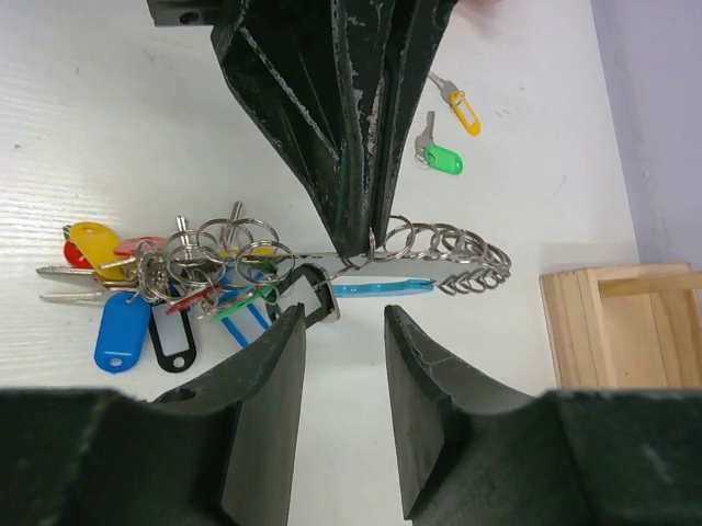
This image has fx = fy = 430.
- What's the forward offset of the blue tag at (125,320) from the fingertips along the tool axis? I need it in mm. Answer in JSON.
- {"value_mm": 39}
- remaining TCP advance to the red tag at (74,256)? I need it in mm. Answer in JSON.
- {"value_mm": 66}
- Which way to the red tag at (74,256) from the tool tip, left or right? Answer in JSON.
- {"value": "left"}
